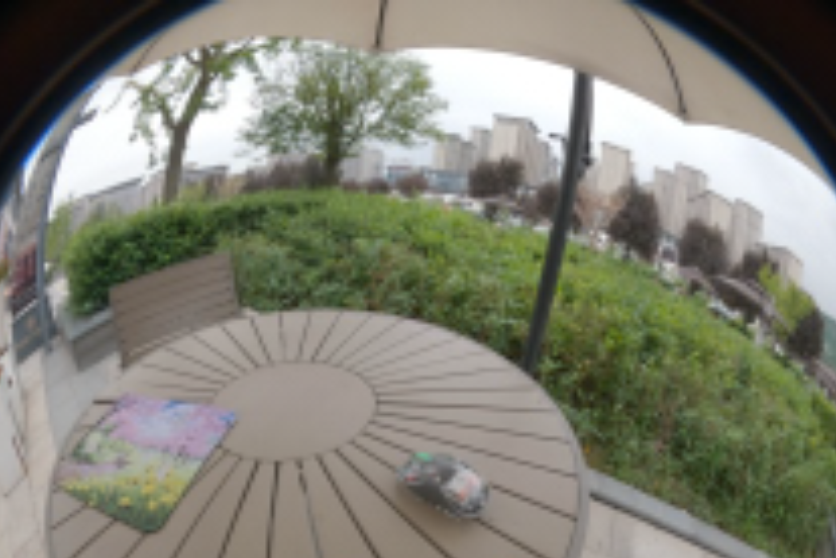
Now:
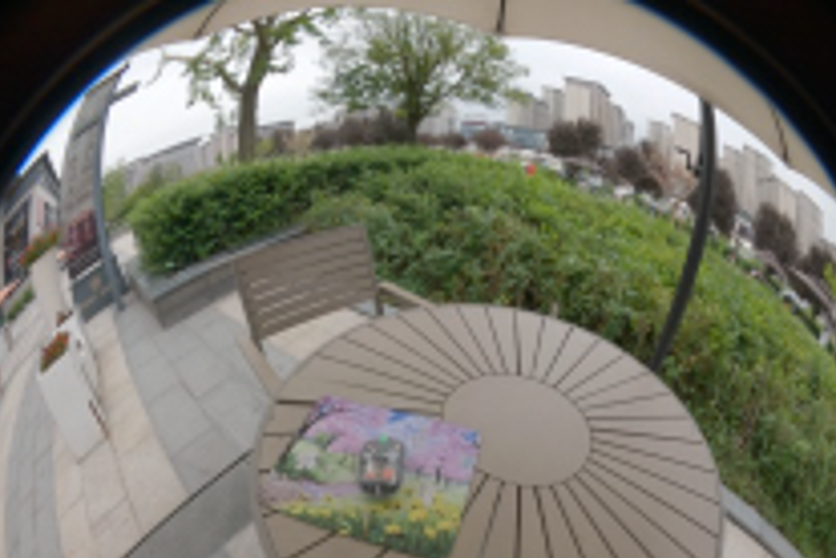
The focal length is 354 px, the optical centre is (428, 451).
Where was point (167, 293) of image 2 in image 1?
[84, 334]
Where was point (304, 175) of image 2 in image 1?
[216, 219]
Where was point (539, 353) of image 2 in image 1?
[347, 342]
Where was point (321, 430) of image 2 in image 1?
[111, 421]
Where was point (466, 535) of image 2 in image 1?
[184, 508]
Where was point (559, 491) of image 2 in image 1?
[306, 464]
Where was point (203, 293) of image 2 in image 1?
[115, 336]
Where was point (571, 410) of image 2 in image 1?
[360, 388]
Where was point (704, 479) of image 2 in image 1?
[549, 448]
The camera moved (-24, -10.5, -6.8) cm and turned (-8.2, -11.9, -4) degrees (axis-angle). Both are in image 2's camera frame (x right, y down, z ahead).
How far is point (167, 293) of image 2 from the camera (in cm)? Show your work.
In image 1: (84, 334)
Lens distortion: too large to triangulate
Depth: about 206.1 cm
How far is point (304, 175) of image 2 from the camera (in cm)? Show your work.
In image 1: (216, 219)
Lens distortion: too large to triangulate
Depth: about 265.2 cm
